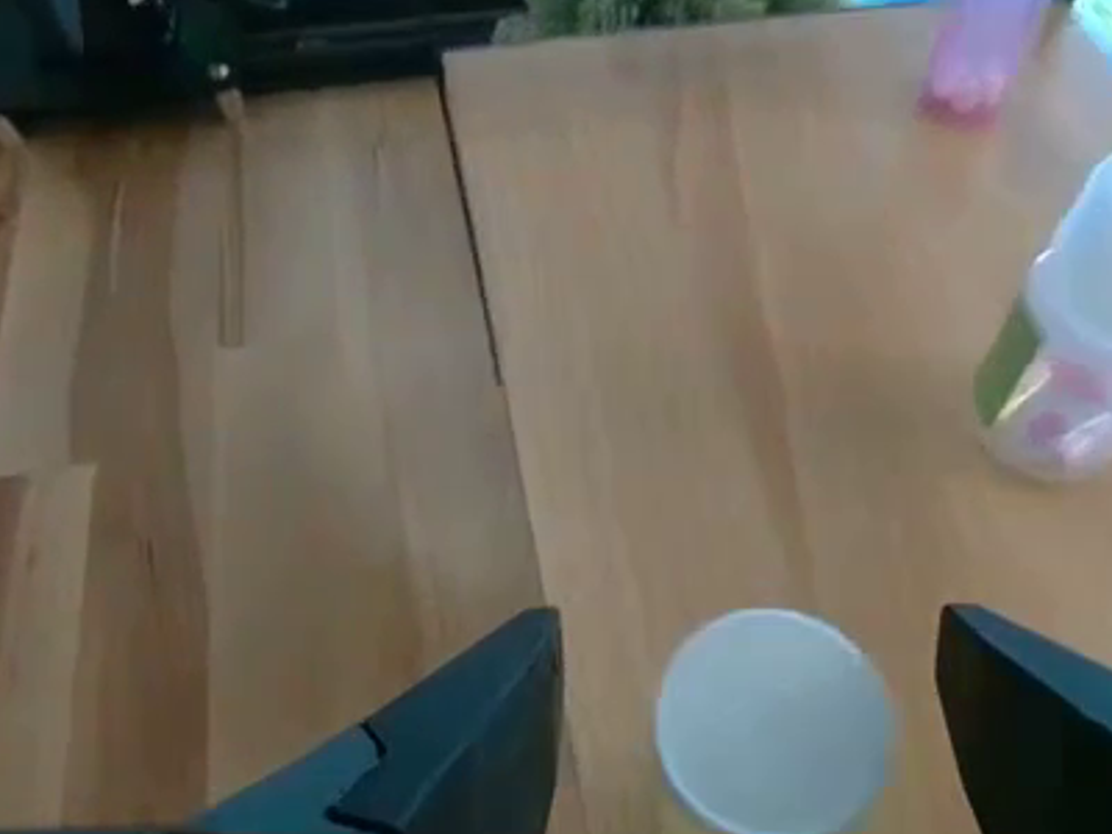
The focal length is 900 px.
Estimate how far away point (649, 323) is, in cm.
20.5
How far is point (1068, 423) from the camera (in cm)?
17.2
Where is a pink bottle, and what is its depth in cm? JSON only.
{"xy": [991, 29], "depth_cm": 23.4}
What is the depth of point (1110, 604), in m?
0.173
